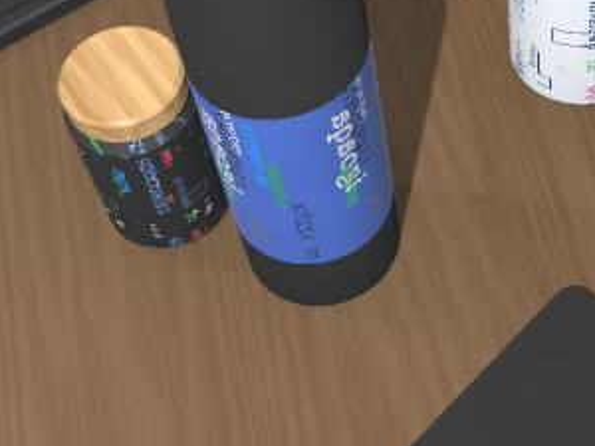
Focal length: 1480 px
Looking at the bottle at (276, 52) and the spot at pixel (546, 189), the camera sits closer to the bottle at (276, 52).
From the viewpoint of this photo, the spot at pixel (352, 224) is 25.8in away.
Judging by eye, the phone at (526, 435) is 25.5in from the camera.
In camera coordinates, the spot at pixel (425, 117) has a depth of 29.8in.
The camera is separated from the spot at pixel (294, 147) by 23.5in.
Along the camera's viewing axis, the spot at pixel (405, 379) is 26.7in out.
